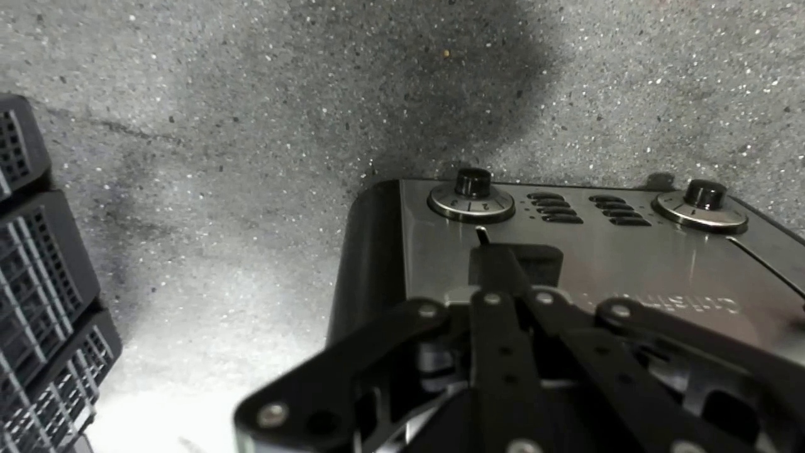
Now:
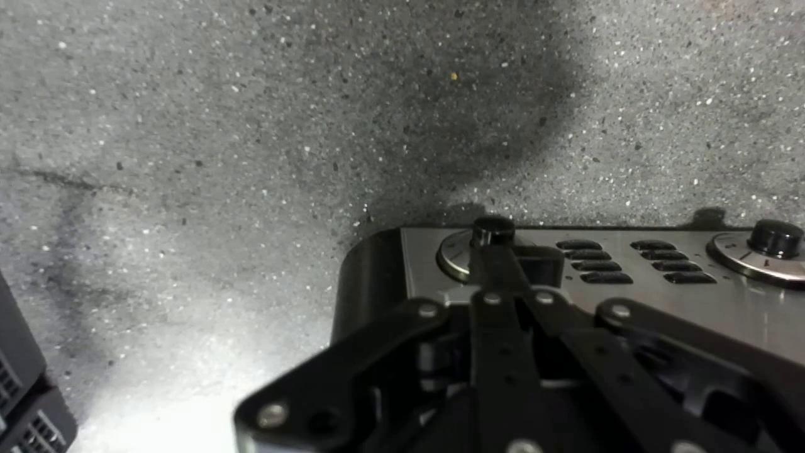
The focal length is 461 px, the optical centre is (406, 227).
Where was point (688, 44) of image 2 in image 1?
[641, 33]
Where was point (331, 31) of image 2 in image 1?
[348, 13]
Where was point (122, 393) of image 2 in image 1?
[161, 317]
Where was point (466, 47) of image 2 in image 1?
[457, 29]
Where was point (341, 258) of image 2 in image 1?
[349, 205]
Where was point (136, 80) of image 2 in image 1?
[189, 48]
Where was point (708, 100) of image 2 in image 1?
[658, 80]
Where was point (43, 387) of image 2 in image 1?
[97, 308]
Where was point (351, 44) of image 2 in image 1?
[364, 24]
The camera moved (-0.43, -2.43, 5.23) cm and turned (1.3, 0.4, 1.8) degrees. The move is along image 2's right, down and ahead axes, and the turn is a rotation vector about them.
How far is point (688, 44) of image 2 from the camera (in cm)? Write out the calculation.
Same point in image 1: (641, 33)
Lens distortion: small
Corrected for the turn = (641, 33) rotated by (-1.3, -0.4, -1.8) degrees = (629, 39)
Disparity in x = 629 - 688 = -59 px
Pixels from centre = 629 - 406 = 223 px
Depth = (focal length * move right - pixels from centre * move ahead) / disparity = (461 * (-0.43) - 223 * 5.23) / (-59) = (-198.23 - 1166.29) / (-59) = -1364.52 / (-59) = 23.1 cm
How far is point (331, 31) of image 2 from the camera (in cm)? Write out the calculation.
Same point in image 1: (348, 13)
Lens distortion: small
Corrected for the turn = (348, 13) rotated by (-1.3, -0.4, -1.8) degrees = (339, 27)
Disparity in x = 339 - 331 = 8 px, too small to triangulate
Estimated depth ~ 21.1 cm
